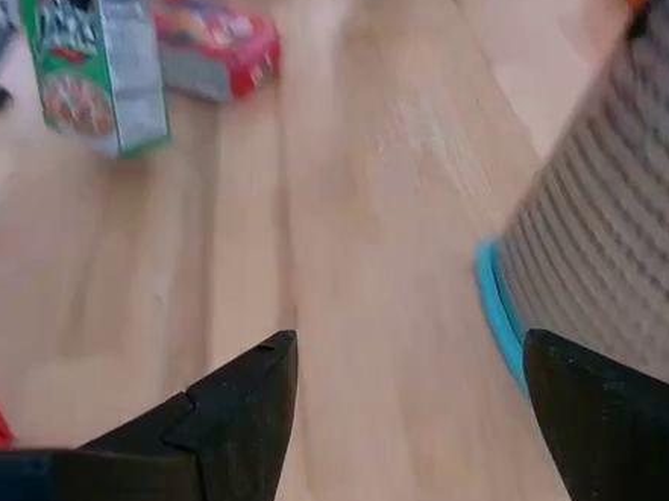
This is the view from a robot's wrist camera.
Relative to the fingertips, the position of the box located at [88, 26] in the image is higher.
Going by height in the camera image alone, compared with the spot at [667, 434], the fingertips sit higher.
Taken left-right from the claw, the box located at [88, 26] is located 16.0 cm left.
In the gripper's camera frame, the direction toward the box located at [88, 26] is up.
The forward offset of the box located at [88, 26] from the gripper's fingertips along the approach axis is 19.7 cm.
